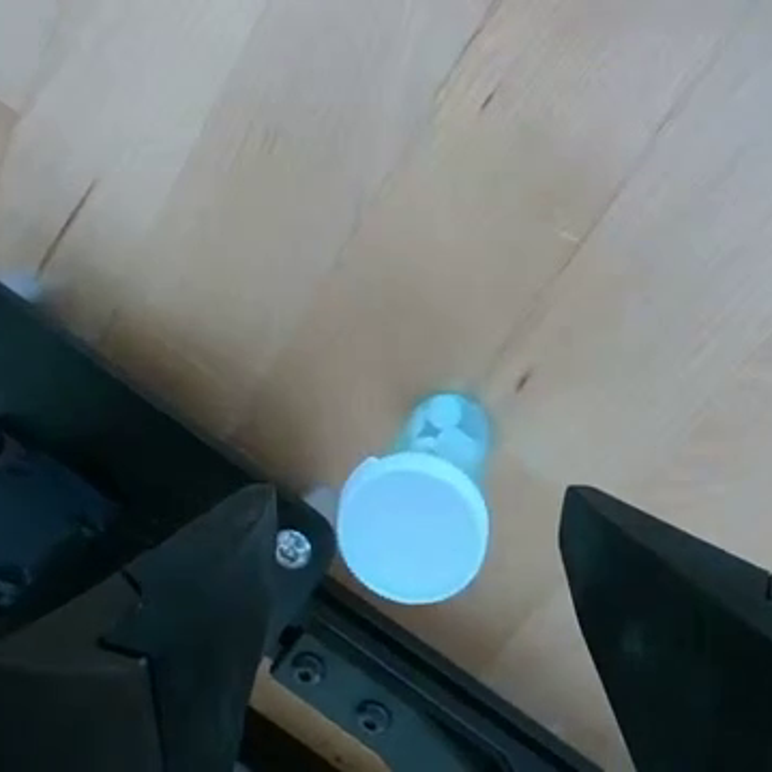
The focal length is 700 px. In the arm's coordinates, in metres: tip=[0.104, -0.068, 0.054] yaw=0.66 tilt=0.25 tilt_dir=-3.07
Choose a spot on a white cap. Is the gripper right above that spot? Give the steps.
White cap: at (412, 505)
Where the gripper would land: (427, 486)
Offset right in the picture ~ -0.002 m
Offset up in the picture ~ -0.003 m
Picture right, in the arm's axes = (cos(yaw), sin(yaw)) = (cos(0.66), sin(0.66)) = (0.790, 0.613)
Picture up, in the arm's axes = (-sin(yaw), cos(yaw)) = (-0.613, 0.790)
Move = offset right * picture right + offset up * picture up = -0.002 * (0.790, 0.613) + (-0.003) * (-0.613, 0.790) = (0.000, -0.004) m
New position = tip + move = (0.104, -0.068) + (0.000, -0.004) = (0.104, -0.072) m
Length of the move = sqrt(0.000**2 + (-0.004)**2) = 0.004 m
Lined up (within 0.02 m)? 0.004 < 0.02, so yes
